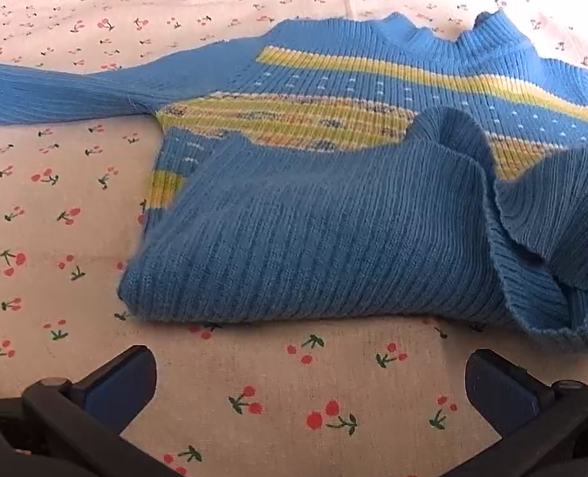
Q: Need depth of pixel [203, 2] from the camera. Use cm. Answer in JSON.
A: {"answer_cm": 44}
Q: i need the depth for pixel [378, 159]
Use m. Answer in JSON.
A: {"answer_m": 0.21}
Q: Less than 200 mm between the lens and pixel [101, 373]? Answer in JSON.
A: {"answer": true}
